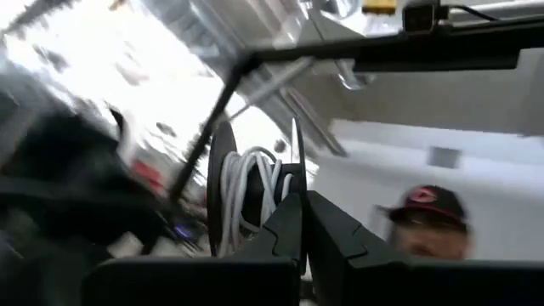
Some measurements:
Query: Could you tell me how far apart the spool located at (x=223, y=191) and the surface at (x=227, y=60) really are?
A: 4.76 m B: 2.97 m
Result: B: 2.97 m
Query: Find the distance between the spool located at (x=223, y=191) and the camera.
A: 0.11 m B: 0.04 m C: 0.02 m D: 0.07 m
Result: A: 0.11 m
Query: Tell me the distance from the viewpoint to the surface at (x=314, y=122).
A: 6.80 m B: 3.34 m C: 1.64 m D: 0.81 m
Result: B: 3.34 m
Query: Of the surface at (x=395, y=87) and the surface at (x=316, y=179), which has the smaller depth?
A: the surface at (x=395, y=87) B: the surface at (x=316, y=179)
Result: A: the surface at (x=395, y=87)
Query: Estimate how far from the lens the surface at (x=512, y=218) is.
A: 5.08 m B: 2.61 m
Result: B: 2.61 m
Query: For the log: distance between the surface at (x=406, y=127) and the surface at (x=512, y=218)?
A: 4.79 m B: 1.44 m C: 0.79 m D: 2.62 m
Result: B: 1.44 m
